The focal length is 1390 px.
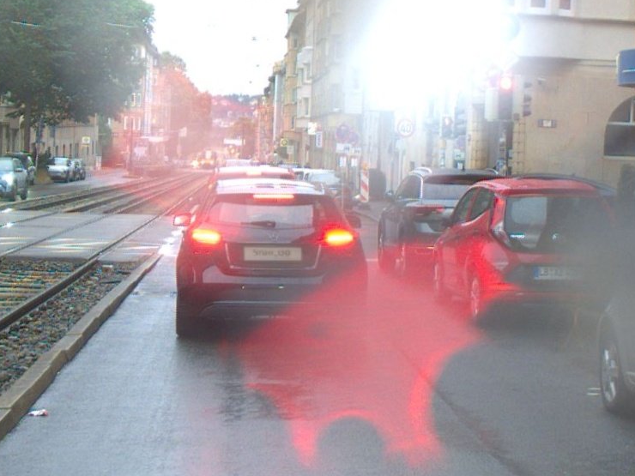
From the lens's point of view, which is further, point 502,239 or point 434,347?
point 502,239

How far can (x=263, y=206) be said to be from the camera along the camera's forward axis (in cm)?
1240

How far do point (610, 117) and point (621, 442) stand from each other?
35.3 m

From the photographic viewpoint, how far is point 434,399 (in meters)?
9.52

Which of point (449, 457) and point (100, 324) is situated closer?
point (449, 457)

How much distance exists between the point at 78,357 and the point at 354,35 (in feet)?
221

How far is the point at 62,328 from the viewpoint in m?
12.8

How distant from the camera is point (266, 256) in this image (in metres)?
12.4

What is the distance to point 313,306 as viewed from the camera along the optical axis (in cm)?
1239

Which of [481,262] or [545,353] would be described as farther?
[481,262]

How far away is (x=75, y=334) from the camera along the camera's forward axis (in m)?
12.1

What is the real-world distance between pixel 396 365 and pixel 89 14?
57.9 meters

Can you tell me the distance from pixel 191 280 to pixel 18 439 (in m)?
4.56

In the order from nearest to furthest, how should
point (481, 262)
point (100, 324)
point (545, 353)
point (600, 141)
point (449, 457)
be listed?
point (449, 457) < point (545, 353) < point (100, 324) < point (481, 262) < point (600, 141)

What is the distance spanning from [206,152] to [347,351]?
2094mm

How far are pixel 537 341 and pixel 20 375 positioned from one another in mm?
6107

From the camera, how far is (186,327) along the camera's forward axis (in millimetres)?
12591

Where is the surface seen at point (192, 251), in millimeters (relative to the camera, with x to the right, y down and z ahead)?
(-1112, 116, 12352)

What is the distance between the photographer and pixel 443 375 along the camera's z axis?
421 inches

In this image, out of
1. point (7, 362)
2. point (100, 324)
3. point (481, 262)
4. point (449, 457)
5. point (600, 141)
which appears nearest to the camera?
point (449, 457)

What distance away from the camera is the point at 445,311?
1553 cm

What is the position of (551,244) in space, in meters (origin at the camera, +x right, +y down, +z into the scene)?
(2.37, 0.06, 14.14)

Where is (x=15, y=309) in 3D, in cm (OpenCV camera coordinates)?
(-351, 79, 1609)
